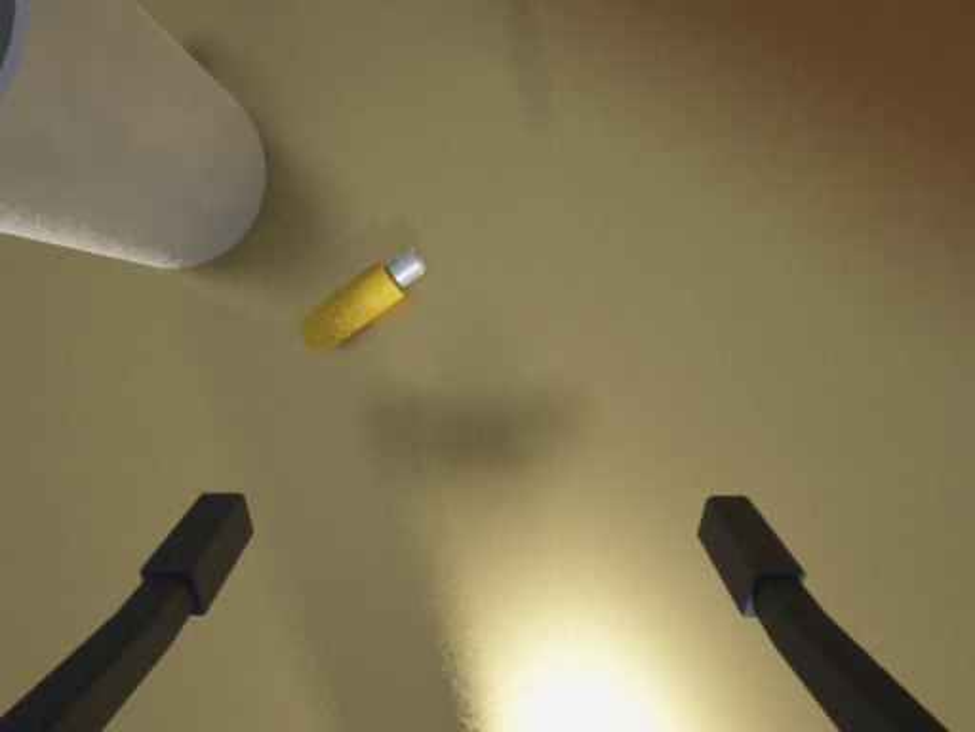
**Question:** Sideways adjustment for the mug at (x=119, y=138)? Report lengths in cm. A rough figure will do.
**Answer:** 9 cm to the left

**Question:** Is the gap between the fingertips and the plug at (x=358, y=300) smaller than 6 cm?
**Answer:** No

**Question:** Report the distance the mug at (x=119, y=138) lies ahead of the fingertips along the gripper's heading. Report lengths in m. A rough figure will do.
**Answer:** 0.05 m

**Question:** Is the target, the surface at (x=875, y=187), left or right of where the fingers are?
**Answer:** Right

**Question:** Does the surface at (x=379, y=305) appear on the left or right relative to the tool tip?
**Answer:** Left

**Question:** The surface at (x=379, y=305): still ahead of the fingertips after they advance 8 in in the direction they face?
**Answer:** No

